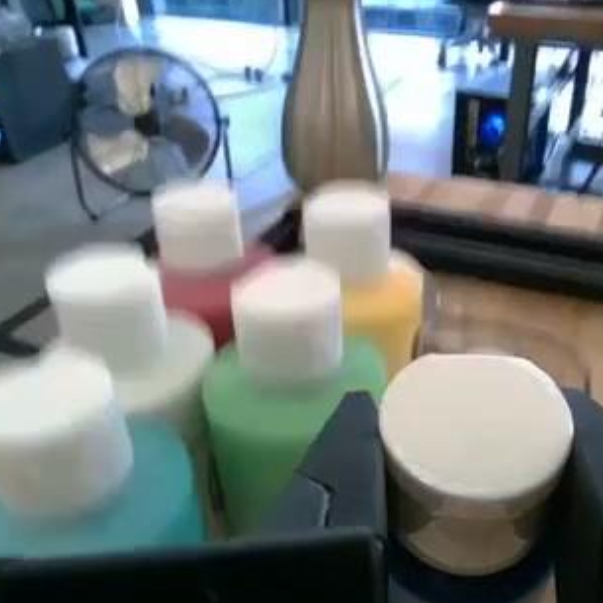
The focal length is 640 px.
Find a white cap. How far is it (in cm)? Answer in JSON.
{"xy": [46, 431], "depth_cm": 11.8}
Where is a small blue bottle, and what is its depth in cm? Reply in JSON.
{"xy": [78, 489], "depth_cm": 12.4}
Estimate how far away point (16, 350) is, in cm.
176.5
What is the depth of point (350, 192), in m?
0.206
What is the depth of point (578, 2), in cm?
163.2
